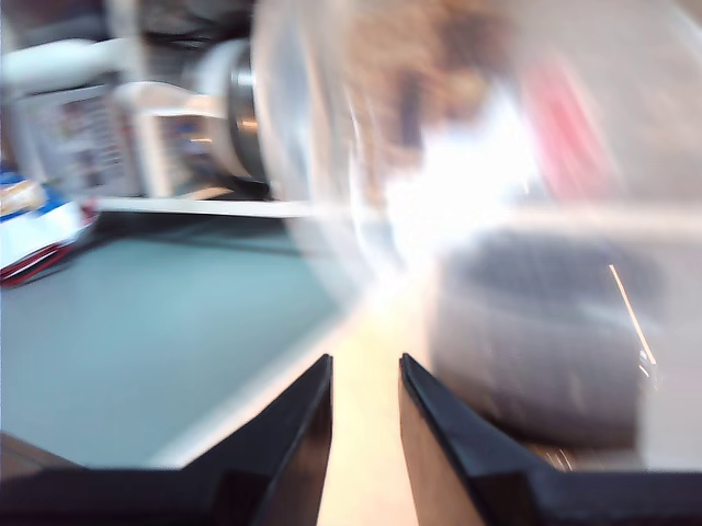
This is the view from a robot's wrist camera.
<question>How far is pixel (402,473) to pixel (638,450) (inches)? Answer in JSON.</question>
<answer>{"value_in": 9.6}</answer>
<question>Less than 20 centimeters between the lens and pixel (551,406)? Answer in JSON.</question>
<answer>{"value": false}</answer>
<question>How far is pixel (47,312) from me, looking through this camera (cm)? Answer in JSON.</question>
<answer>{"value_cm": 59.9}</answer>
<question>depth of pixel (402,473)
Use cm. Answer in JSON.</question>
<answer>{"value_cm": 51.9}</answer>
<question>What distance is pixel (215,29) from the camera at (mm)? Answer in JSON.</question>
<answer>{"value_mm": 658}</answer>
